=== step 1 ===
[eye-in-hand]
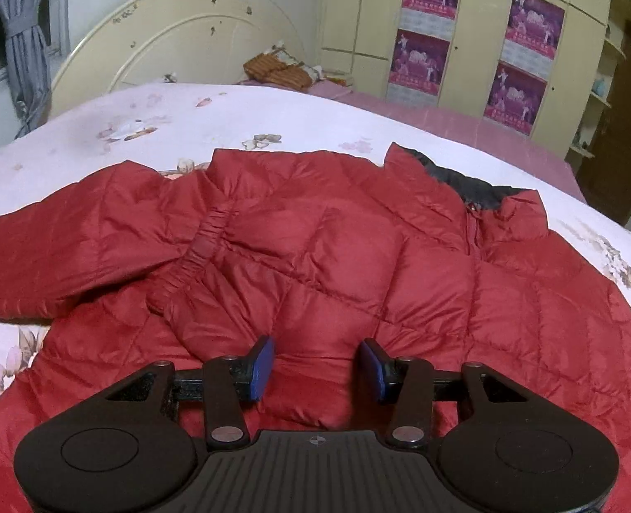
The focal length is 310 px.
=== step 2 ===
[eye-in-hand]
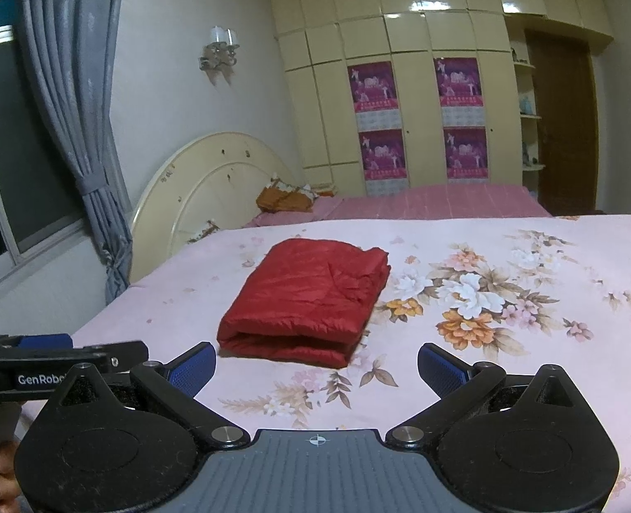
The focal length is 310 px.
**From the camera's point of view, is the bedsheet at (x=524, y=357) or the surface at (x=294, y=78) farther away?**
the surface at (x=294, y=78)

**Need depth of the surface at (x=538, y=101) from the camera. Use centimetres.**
around 212.8 centimeters

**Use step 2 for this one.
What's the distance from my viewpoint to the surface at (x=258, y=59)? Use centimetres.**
around 201.5 centimeters

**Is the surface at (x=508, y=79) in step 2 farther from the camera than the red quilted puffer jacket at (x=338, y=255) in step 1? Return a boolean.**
true

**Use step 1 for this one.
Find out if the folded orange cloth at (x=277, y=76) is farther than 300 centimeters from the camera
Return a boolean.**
false

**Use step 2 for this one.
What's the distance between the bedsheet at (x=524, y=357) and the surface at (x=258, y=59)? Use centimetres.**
around 249.3 centimeters

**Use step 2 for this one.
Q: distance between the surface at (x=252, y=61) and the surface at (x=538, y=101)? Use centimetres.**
around 264.2 centimeters

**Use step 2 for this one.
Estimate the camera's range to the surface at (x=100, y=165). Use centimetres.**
around 88.7 centimeters

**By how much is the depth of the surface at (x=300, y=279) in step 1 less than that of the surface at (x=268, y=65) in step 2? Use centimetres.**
198.5 centimeters

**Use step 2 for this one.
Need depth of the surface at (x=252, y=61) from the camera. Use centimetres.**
around 194.0 centimeters

